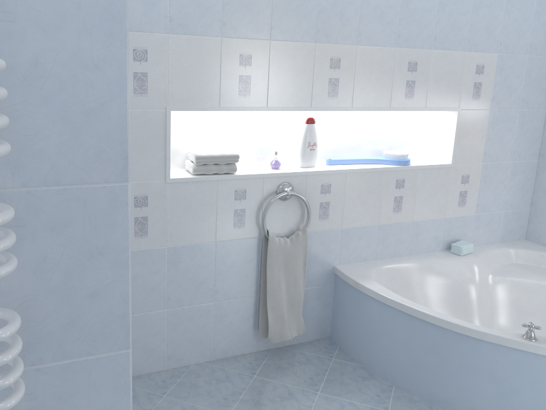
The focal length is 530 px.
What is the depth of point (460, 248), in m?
3.260
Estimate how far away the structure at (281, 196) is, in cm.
276.2
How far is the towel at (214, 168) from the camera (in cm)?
266.0
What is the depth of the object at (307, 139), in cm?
287.9
